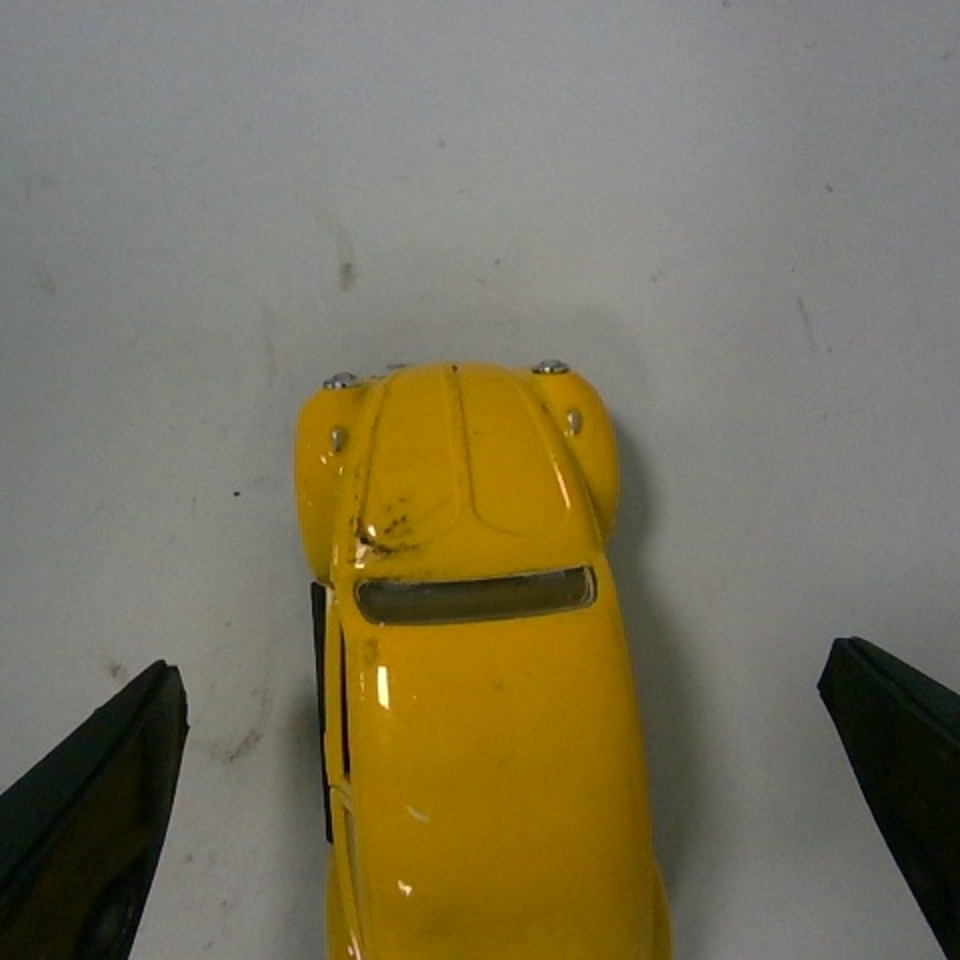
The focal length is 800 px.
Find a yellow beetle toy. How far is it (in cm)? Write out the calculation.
Position in the image: (477, 661)
Edge pixels: (317, 677), (629, 656)
Size in the image = √((629 − 317)² + (677 − 656)²) = 313 px
True size ≈ 4.0 cm
Depth = focal length × true size ÷ size in the image = 800 × 4.0 ÷ 313 = 10.2 cm
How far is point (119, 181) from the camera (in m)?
0.156
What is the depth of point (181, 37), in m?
0.163
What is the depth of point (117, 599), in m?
0.137
